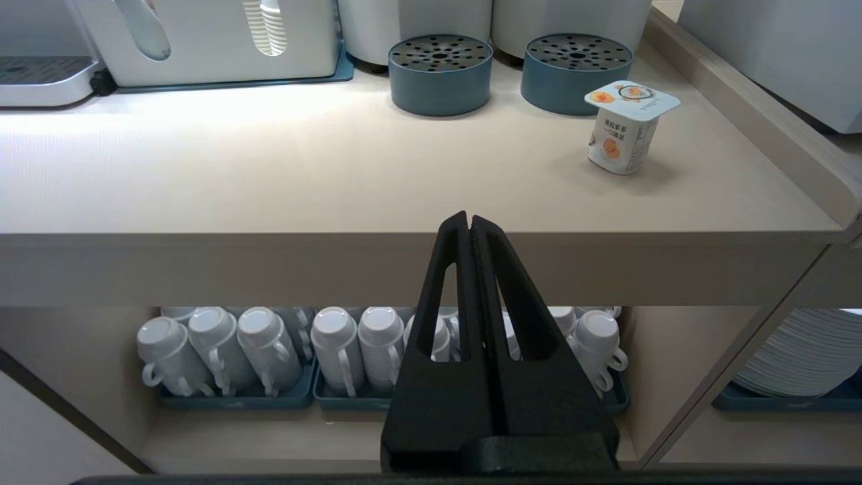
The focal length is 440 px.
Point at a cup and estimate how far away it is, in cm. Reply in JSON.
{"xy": [626, 128], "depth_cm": 37.4}
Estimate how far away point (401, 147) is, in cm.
44.7
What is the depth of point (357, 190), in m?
0.391
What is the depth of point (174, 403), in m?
0.759
